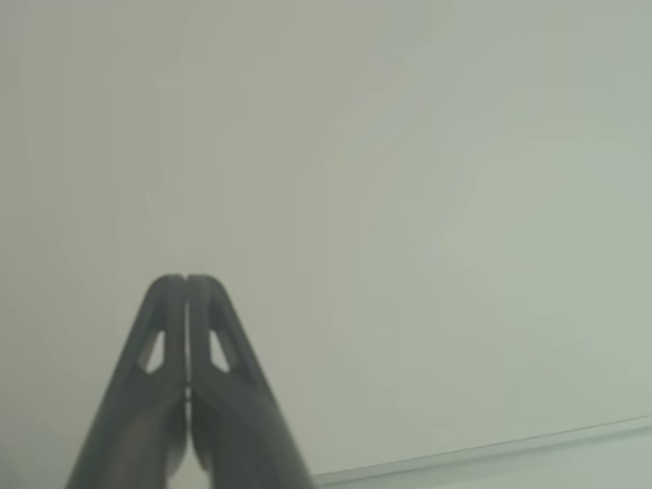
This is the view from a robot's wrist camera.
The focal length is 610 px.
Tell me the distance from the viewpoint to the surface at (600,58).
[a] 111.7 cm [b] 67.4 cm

[b] 67.4 cm

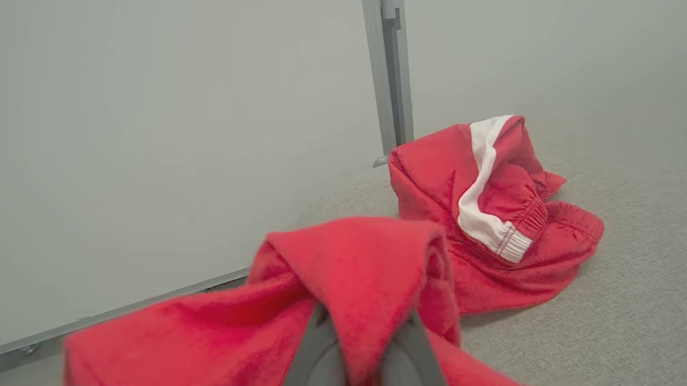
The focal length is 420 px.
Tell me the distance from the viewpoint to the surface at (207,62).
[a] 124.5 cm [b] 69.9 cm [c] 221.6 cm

[b] 69.9 cm

